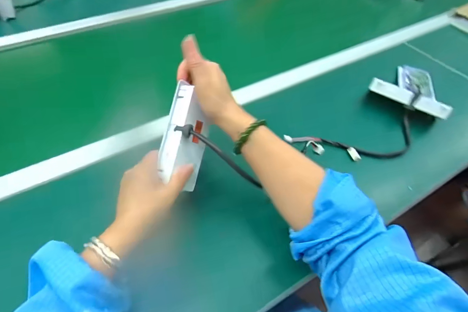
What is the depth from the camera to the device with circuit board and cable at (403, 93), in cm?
48.8
